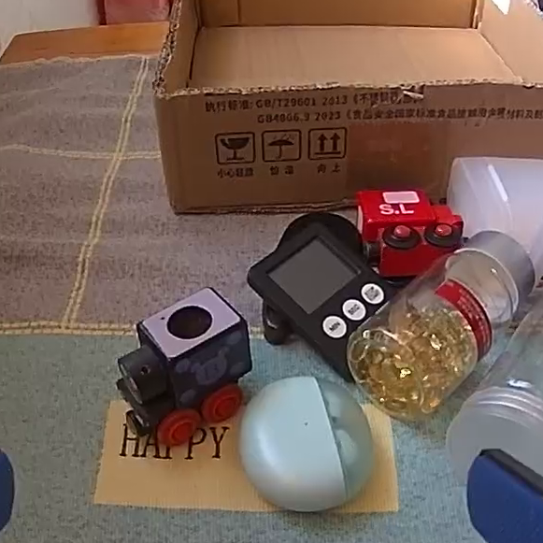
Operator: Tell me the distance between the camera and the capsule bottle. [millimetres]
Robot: 275 millimetres
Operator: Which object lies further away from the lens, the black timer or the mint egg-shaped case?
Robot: the black timer
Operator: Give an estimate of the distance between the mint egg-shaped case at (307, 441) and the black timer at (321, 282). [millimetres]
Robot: 92 millimetres
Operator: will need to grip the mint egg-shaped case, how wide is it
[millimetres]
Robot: 53 millimetres
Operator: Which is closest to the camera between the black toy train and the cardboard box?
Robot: the black toy train
